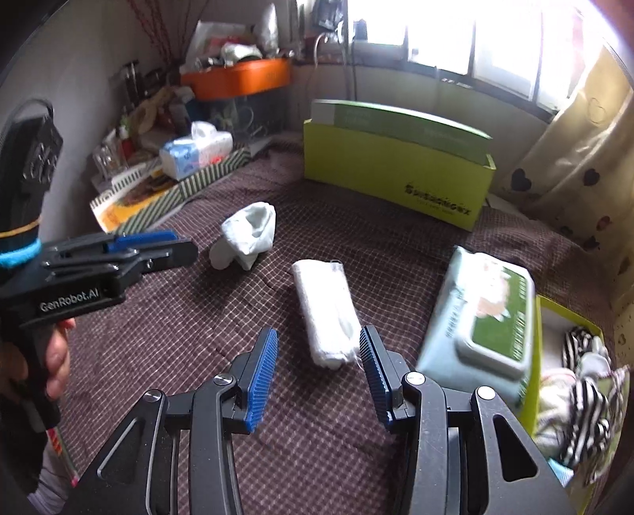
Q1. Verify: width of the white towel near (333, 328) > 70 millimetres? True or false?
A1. False

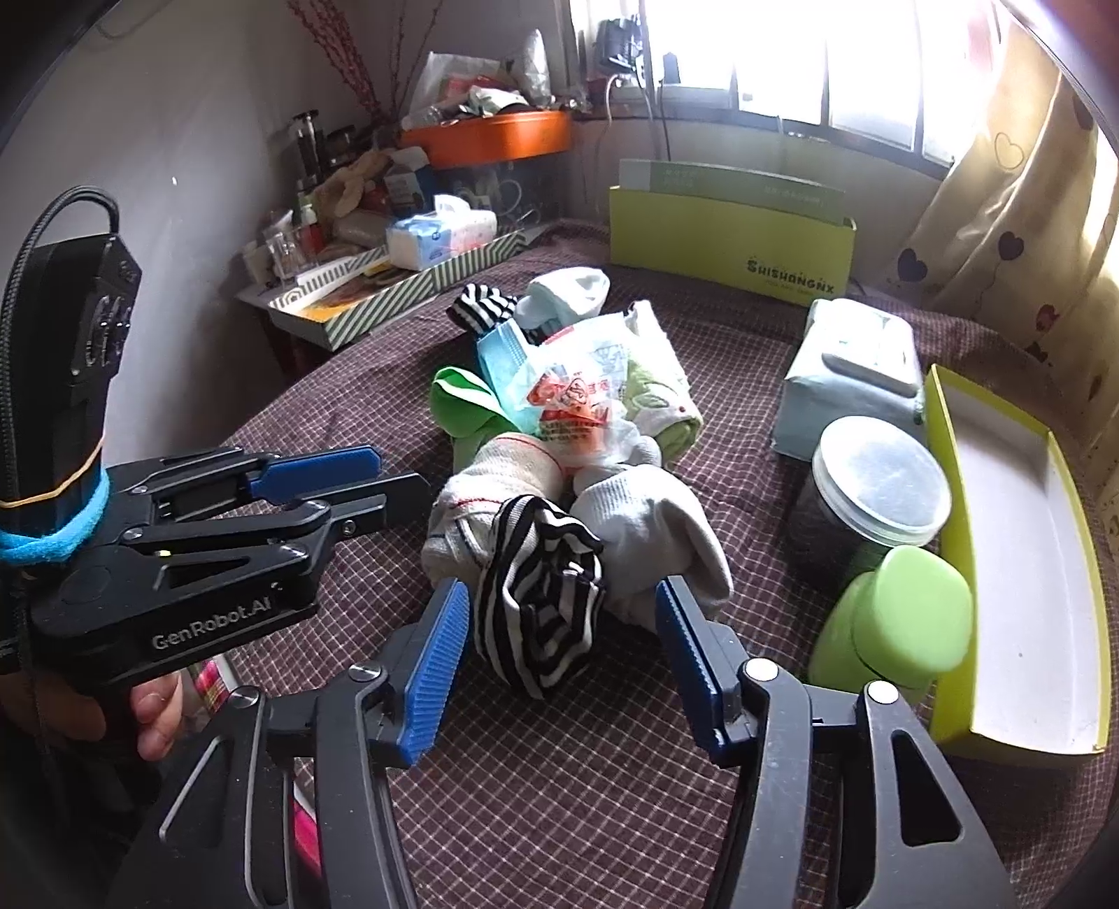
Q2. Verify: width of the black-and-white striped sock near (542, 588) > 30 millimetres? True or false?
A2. True

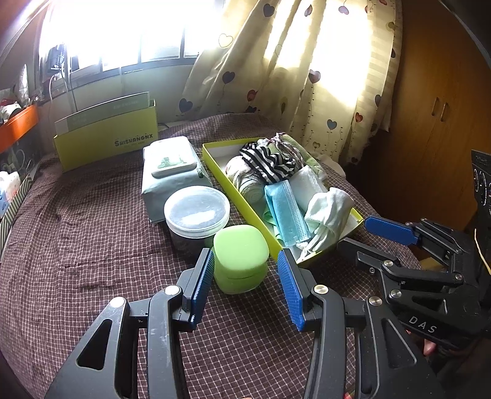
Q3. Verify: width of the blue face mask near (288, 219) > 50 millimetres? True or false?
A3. False

